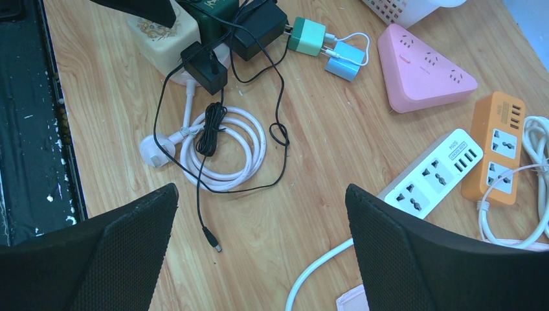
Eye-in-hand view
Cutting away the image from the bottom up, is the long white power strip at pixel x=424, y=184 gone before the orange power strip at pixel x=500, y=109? yes
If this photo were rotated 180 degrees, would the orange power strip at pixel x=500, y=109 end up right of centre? no
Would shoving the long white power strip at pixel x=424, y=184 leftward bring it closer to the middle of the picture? yes
